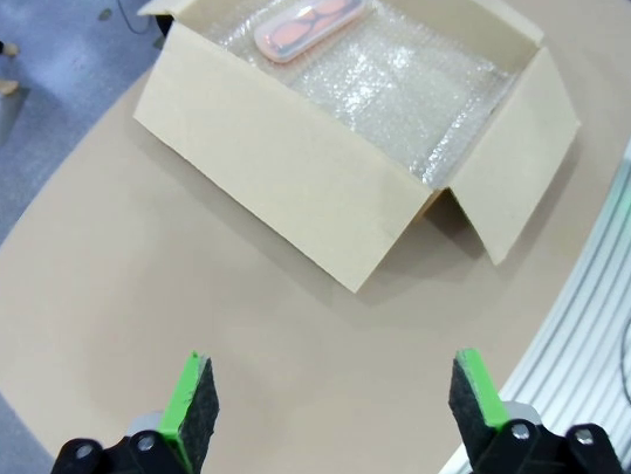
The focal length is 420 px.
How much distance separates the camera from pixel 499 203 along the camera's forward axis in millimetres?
399

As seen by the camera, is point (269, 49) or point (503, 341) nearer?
point (503, 341)

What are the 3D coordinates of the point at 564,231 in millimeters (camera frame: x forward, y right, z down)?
(470, 313, -9)

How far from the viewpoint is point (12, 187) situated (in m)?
1.365

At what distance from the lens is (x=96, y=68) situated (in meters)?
1.495

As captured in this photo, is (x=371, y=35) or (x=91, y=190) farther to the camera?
(x=371, y=35)

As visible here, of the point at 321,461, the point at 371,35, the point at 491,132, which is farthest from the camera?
the point at 371,35

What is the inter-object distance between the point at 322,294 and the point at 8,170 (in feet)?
5.211

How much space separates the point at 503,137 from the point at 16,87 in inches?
75.55

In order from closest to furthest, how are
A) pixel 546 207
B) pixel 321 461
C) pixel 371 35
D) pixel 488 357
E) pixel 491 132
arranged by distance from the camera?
pixel 491 132, pixel 321 461, pixel 488 357, pixel 546 207, pixel 371 35

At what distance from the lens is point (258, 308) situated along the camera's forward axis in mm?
445

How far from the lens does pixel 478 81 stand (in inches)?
19.87

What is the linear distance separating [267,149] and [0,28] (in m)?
2.214

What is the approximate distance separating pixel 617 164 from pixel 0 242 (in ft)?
6.020

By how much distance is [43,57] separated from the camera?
1.516 meters

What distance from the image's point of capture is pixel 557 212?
476mm

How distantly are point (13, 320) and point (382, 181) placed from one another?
47.1 cm

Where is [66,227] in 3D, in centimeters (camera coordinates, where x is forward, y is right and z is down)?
(46.5, -30.9, -1.3)

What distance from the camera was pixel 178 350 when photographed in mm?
432

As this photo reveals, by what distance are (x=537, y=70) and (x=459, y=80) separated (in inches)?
4.61

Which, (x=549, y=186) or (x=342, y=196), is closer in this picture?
(x=342, y=196)

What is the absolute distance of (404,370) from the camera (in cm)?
43.0

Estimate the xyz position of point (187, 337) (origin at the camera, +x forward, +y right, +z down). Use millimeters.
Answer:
(436, -138, 108)
